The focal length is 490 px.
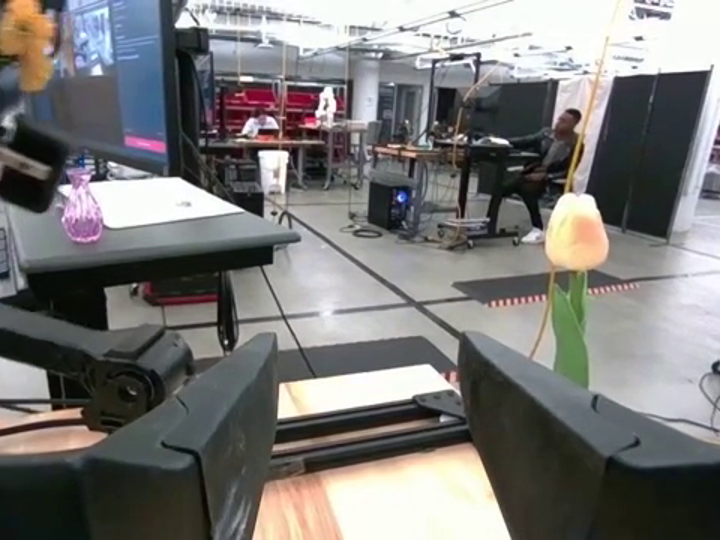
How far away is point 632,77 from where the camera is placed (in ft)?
17.399

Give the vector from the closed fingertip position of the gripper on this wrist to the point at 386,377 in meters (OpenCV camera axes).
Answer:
(0.034, 0.135, 0.588)

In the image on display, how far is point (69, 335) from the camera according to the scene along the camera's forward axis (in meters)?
0.429

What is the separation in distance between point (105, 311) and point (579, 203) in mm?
699

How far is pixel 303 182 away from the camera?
20.605ft

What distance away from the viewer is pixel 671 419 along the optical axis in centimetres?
222.9

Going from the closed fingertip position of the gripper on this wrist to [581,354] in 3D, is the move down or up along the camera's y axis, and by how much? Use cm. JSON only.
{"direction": "down", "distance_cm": 3.2}

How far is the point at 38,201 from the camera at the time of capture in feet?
1.090

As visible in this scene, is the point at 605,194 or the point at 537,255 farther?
the point at 605,194

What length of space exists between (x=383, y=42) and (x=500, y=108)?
5.500ft

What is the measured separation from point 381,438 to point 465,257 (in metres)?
4.051

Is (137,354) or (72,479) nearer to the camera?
(72,479)

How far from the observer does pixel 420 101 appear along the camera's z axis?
5684 millimetres

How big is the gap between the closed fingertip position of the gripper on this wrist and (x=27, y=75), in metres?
0.344

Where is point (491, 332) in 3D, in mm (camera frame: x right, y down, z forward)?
(786, 376, 2967)

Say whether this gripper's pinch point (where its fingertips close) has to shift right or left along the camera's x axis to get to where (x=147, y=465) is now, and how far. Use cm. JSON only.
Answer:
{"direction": "left", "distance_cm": 2.5}

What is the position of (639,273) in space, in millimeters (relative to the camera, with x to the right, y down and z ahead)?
(2376, 33, 4259)

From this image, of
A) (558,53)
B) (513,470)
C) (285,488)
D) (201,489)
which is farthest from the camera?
(558,53)

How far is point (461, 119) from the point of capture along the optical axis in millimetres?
4754

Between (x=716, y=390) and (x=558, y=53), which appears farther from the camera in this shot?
(x=558, y=53)

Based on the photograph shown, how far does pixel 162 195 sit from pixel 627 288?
3.791 metres

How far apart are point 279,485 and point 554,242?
36.1cm

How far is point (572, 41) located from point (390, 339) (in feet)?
14.460

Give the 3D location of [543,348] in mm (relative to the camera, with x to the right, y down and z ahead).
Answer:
(1071, 462, 2895)

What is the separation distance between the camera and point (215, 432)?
0.066m

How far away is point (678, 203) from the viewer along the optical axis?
203.99 inches

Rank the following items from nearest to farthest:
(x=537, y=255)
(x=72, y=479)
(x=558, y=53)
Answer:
(x=72, y=479)
(x=537, y=255)
(x=558, y=53)
